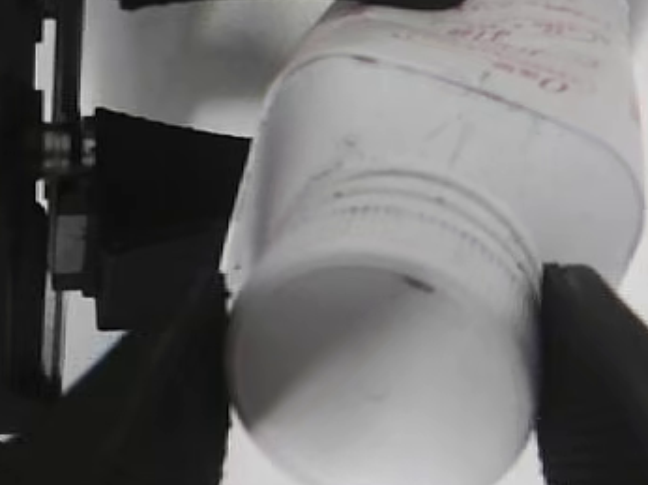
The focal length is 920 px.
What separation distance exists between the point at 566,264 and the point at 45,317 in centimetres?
10.4

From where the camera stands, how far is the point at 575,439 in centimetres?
10.1

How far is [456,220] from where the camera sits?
11.1 cm

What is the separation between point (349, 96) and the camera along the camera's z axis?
0.414 ft

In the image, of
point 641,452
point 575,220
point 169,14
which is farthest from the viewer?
point 169,14

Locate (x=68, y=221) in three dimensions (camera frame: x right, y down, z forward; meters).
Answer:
(-0.048, -0.004, 0.180)

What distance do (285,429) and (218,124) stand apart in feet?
0.451

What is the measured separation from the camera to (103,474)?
7.8 cm

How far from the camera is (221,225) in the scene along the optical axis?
184mm

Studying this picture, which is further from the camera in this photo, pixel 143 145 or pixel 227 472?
pixel 227 472

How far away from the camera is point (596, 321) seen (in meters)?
0.099

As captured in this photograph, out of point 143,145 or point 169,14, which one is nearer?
point 143,145

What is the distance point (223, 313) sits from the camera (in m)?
0.113

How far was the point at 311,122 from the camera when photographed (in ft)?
0.418

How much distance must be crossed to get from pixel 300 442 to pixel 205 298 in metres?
0.021

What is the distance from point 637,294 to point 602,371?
0.152 meters

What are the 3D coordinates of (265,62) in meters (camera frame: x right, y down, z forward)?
(-0.015, -0.045, 0.227)

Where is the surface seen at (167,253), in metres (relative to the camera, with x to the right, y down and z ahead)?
(-0.030, 0.002, 0.179)

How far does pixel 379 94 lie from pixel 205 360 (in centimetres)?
4.4

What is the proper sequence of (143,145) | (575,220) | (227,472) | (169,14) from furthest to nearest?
1. (227,472)
2. (169,14)
3. (143,145)
4. (575,220)

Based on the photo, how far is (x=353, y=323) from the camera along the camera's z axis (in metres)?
0.105

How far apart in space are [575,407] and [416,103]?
46 millimetres
